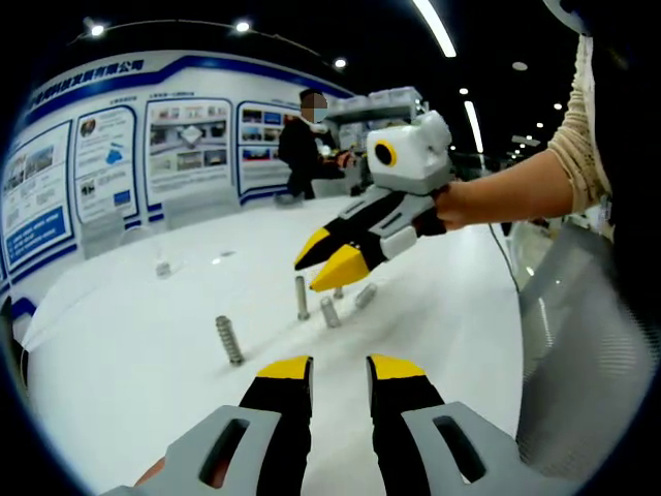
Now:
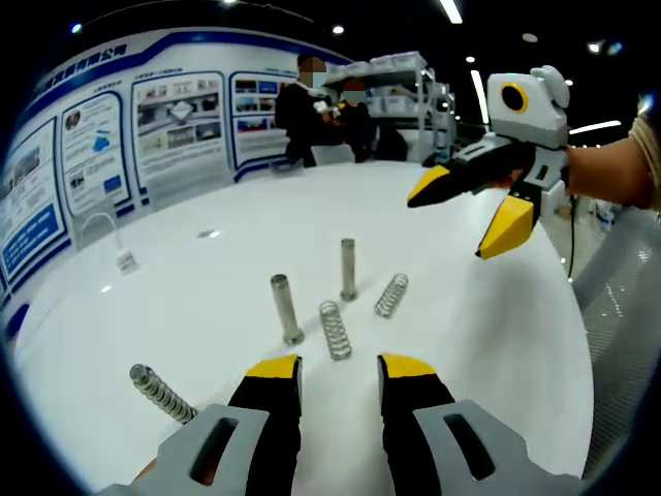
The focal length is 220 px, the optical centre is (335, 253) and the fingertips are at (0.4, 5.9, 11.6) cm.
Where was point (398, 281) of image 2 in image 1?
[371, 288]
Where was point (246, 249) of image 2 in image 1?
[262, 269]
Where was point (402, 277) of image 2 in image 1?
[373, 285]
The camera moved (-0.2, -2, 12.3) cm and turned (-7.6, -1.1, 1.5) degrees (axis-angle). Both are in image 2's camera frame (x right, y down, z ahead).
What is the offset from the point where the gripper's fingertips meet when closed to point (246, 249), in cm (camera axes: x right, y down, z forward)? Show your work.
In image 1: (262, 269)
Lens distortion: too large to triangulate
Depth ~ 30.5 cm
Right of the camera ~ -13.1 cm
Down from the camera ~ -0.6 cm
From the fingertips = (right, down, depth) - fingertips = (-13.1, -0.6, 30.5) - (0.4, 5.9, 11.6) = (-13.5, -6.5, 18.9) cm
Between the fingers? no
